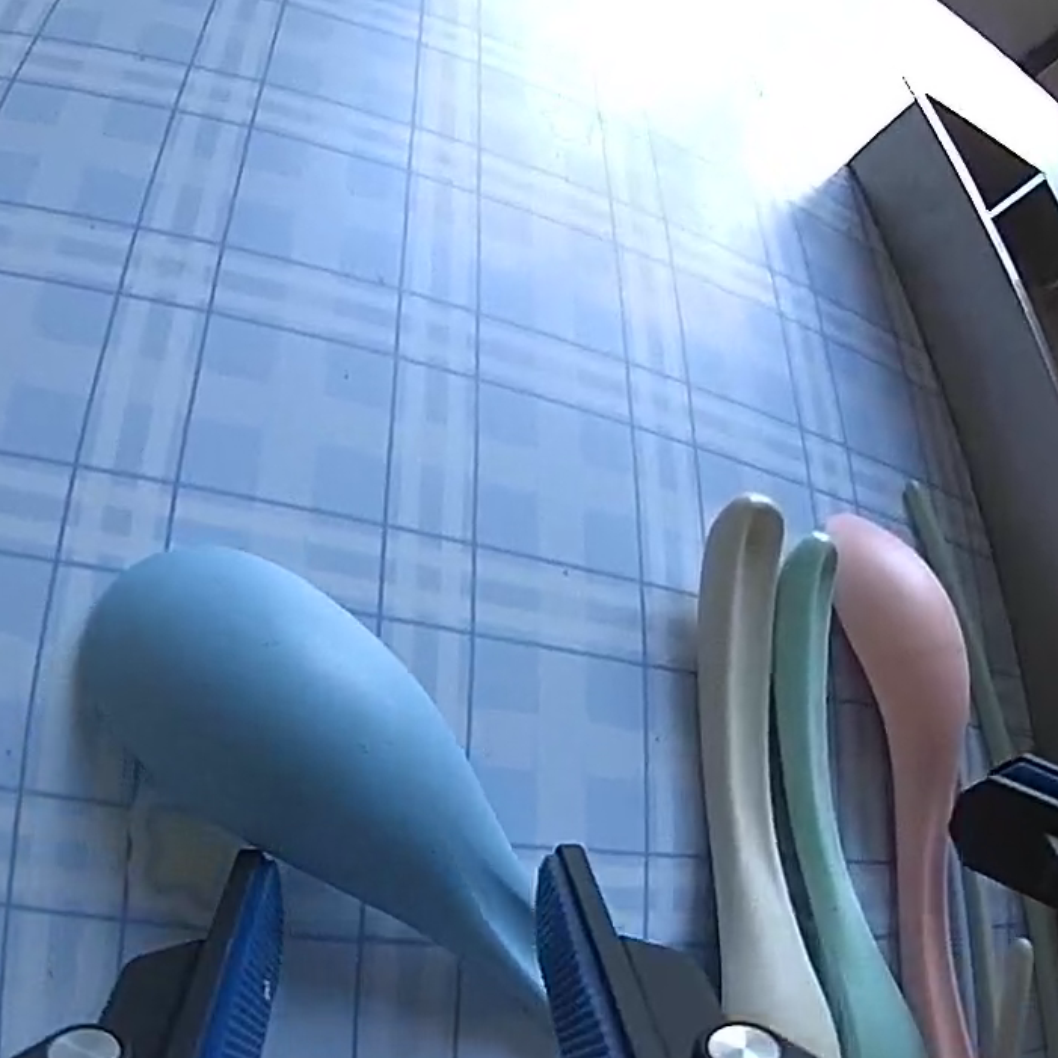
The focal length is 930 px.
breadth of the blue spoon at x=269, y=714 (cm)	3.1
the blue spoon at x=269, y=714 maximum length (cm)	6.6
